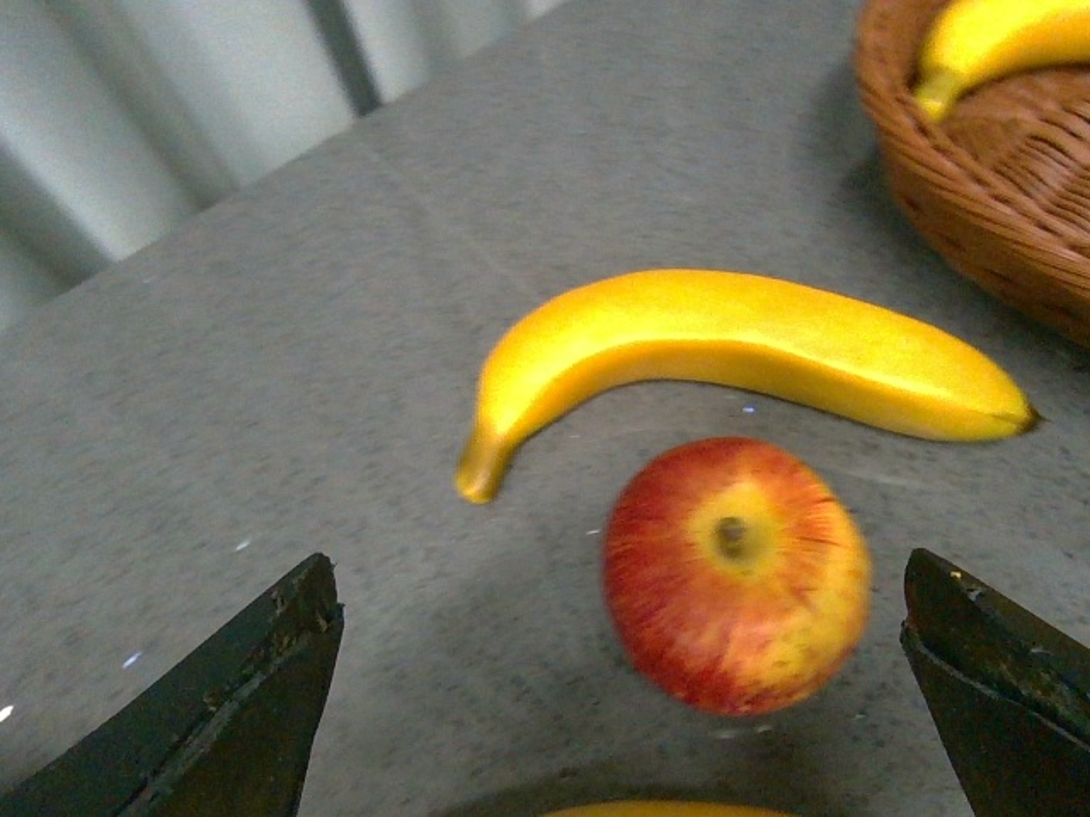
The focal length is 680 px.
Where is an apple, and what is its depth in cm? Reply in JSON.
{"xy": [738, 571], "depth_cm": 16.2}
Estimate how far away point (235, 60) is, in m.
0.347
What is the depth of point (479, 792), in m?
0.201
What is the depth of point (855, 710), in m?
0.198
